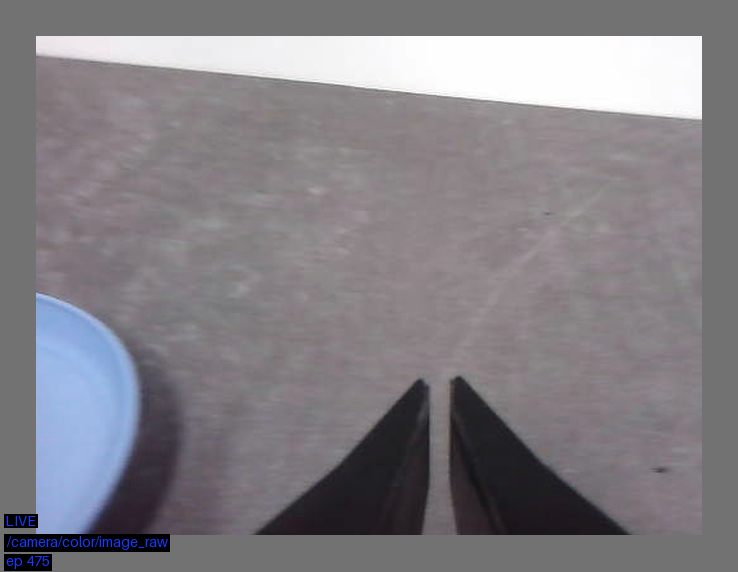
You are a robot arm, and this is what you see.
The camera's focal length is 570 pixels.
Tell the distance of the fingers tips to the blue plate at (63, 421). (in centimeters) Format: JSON {"estimate_cm": 20.2}
